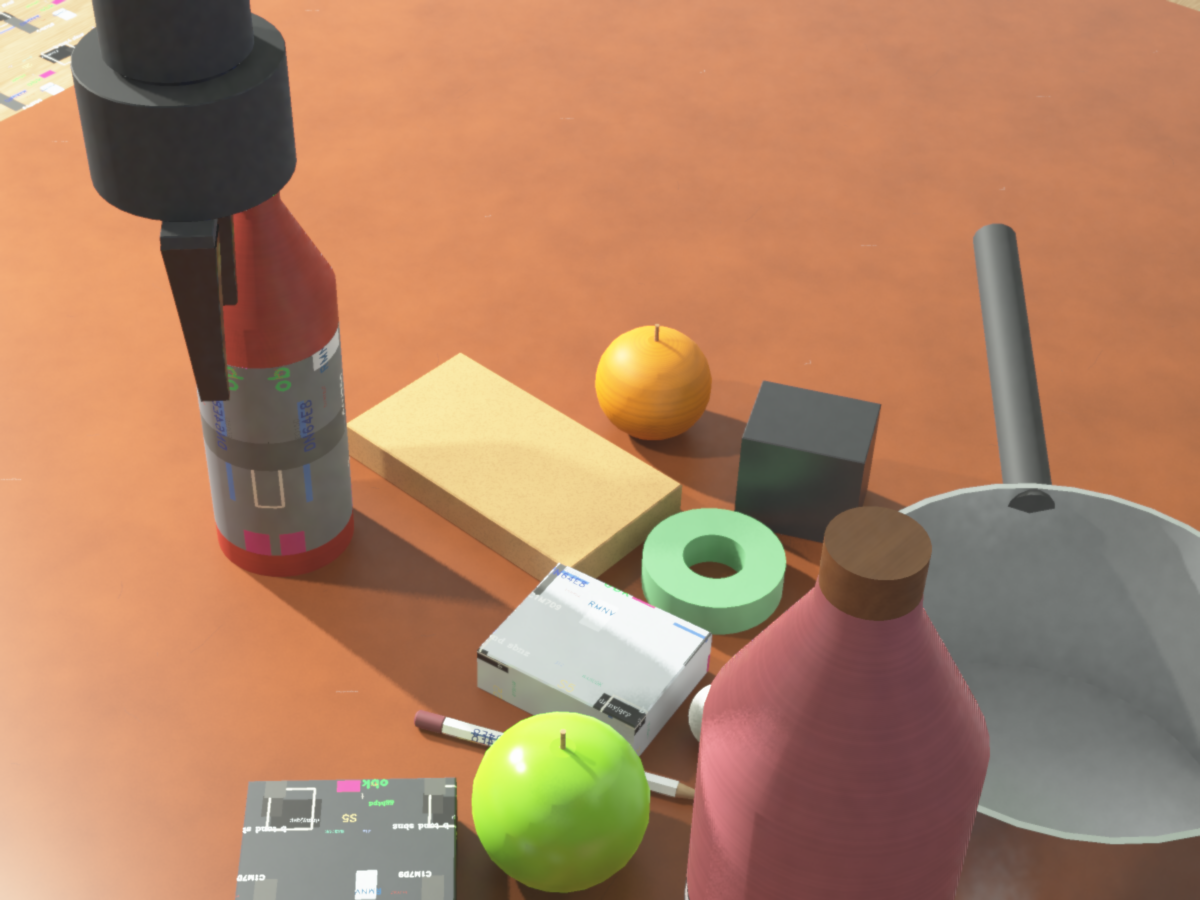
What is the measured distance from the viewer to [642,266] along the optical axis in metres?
1.16

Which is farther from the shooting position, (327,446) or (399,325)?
(399,325)

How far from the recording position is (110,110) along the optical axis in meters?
0.65

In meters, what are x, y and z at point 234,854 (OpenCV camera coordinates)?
(-0.159, 0.176, 0.817)

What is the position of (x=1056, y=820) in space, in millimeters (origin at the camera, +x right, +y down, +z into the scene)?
(204, 165, 840)

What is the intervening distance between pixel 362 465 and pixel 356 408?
0.160 ft

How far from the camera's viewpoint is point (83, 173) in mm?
1223

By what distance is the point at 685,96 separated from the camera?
1.32 metres

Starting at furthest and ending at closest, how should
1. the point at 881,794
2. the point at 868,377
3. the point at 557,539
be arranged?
1. the point at 868,377
2. the point at 557,539
3. the point at 881,794

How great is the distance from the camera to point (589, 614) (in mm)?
897

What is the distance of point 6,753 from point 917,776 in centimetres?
48.1

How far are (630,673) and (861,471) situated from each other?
0.542 ft

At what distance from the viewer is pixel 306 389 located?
0.88 m

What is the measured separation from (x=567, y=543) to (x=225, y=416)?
7.11 inches

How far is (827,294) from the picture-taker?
114.7 centimetres

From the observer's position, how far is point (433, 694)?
89.1cm

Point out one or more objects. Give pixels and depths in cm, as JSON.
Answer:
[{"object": "box", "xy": [513, 470], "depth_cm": 98.2}]

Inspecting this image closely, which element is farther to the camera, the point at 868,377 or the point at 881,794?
the point at 868,377
